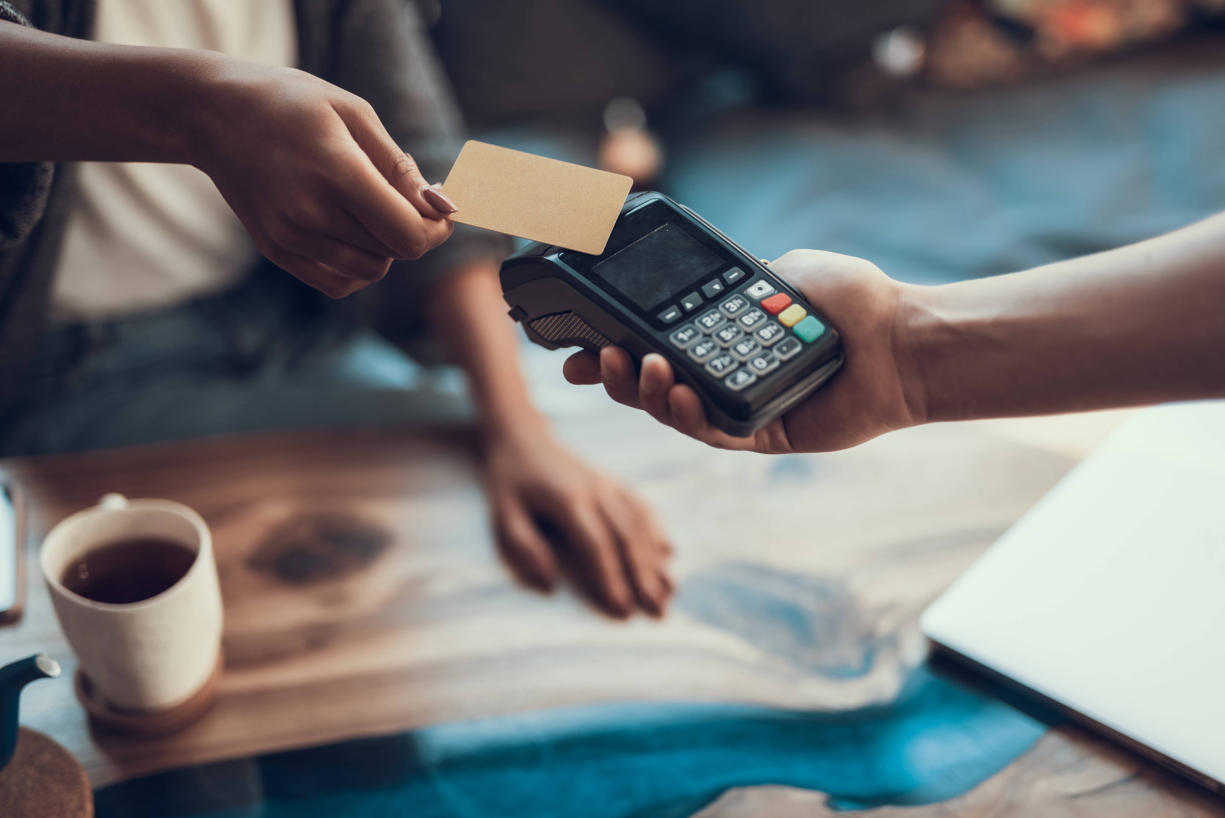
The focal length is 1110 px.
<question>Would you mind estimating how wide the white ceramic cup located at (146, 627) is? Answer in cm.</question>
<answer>7.8 centimetres</answer>
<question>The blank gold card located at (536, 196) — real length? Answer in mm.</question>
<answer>79 millimetres</answer>
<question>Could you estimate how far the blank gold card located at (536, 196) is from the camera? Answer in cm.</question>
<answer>49.8 centimetres</answer>
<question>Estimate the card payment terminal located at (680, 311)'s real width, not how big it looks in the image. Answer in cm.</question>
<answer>6.9 centimetres</answer>
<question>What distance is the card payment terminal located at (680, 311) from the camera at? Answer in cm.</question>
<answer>55.3 centimetres</answer>
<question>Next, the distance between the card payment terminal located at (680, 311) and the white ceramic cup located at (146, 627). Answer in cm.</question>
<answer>29.6 centimetres</answer>
